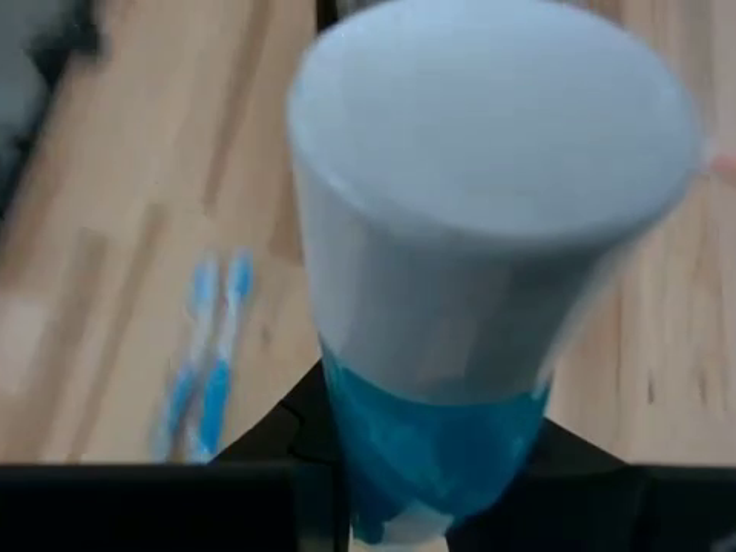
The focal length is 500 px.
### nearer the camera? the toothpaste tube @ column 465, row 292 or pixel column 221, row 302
The toothpaste tube @ column 465, row 292 sits closer.

